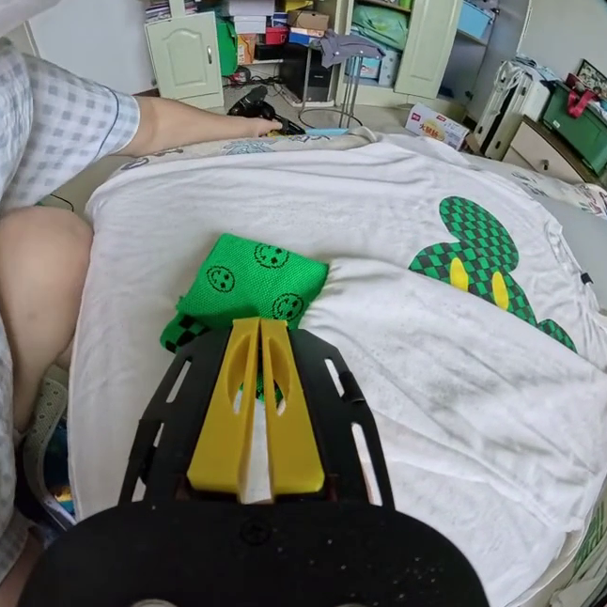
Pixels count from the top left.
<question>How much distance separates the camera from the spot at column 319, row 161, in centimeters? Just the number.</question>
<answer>34.0</answer>
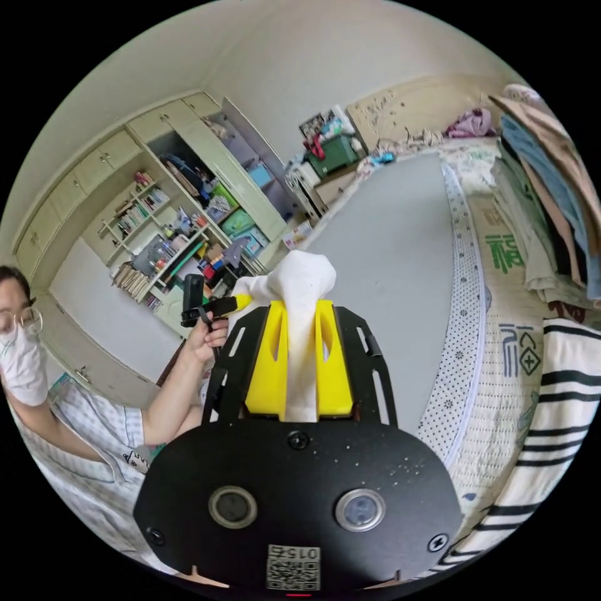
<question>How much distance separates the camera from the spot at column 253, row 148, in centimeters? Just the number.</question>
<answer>210.4</answer>
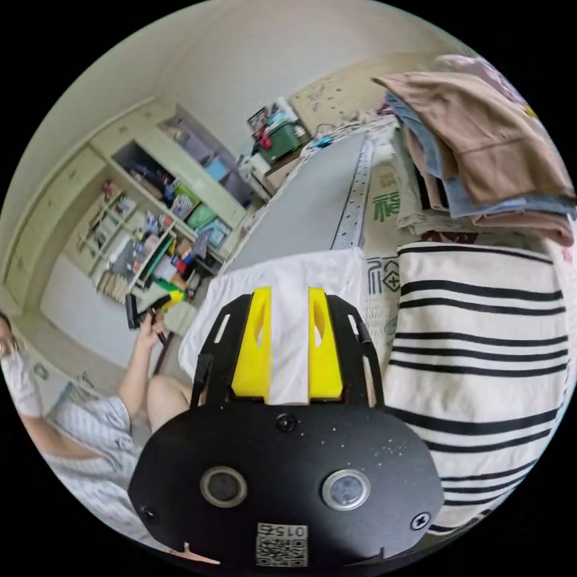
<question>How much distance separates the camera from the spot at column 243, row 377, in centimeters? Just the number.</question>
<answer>6.3</answer>
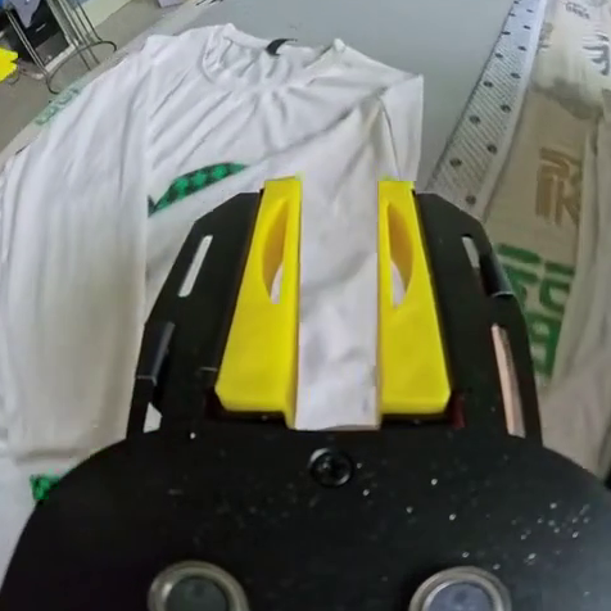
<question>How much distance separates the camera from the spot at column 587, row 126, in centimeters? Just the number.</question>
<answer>30.2</answer>
